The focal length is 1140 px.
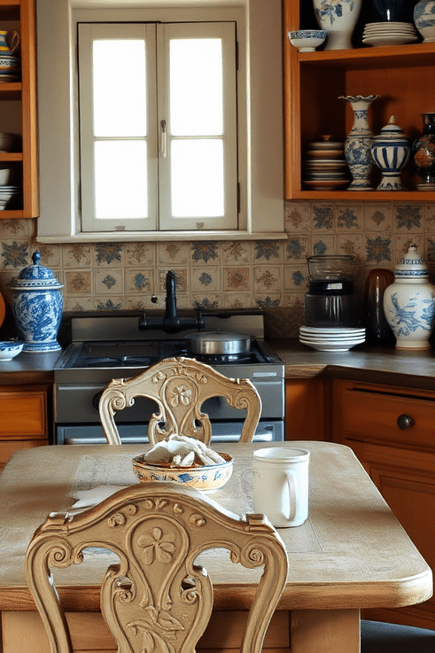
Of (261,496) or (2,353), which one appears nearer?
(261,496)

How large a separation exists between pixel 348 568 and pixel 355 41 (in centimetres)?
243

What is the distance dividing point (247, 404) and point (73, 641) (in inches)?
44.0

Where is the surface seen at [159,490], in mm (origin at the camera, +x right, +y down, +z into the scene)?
(-80, 227, 1607)

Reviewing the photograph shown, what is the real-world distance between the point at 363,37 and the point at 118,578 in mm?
2538

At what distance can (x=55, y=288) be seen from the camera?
3.82m

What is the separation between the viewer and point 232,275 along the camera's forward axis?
4.05 metres

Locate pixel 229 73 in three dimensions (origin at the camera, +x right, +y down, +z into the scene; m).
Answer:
(0.04, -0.89, 4.00)

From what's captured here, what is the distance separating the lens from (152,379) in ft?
9.57

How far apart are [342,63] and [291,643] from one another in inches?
97.3

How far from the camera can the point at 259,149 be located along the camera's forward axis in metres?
3.96

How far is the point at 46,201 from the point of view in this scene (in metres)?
3.97

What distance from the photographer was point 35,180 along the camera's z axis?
12.6 feet

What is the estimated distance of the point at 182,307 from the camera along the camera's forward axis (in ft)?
13.3

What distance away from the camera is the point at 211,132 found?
13.2 feet

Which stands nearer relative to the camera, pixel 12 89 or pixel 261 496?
pixel 261 496

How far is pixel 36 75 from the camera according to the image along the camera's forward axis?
3902 millimetres

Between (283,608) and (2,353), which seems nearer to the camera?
(283,608)

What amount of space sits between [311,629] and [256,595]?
0.25 meters

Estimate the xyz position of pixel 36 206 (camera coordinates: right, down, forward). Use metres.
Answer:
(-0.61, -0.41, 3.86)

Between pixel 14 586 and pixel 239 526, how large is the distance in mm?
424
